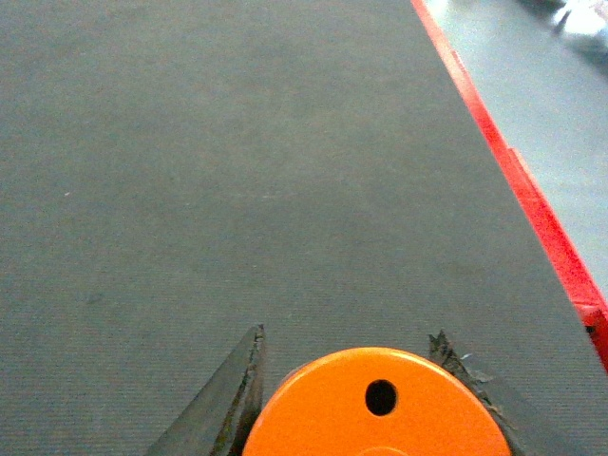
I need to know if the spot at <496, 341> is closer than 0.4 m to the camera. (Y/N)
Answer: Y
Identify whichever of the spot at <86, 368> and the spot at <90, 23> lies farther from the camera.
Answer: My answer is the spot at <90, 23>.
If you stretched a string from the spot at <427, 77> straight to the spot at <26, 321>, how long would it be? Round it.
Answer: Around 0.57 m.
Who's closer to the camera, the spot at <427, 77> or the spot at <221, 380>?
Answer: The spot at <221, 380>, I think.
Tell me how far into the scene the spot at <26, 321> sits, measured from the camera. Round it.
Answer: The camera is 0.25 m from the spot at <26, 321>.
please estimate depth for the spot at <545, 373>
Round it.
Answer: That's 0.28 m.
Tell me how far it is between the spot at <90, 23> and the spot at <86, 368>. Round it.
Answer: ~0.51 m
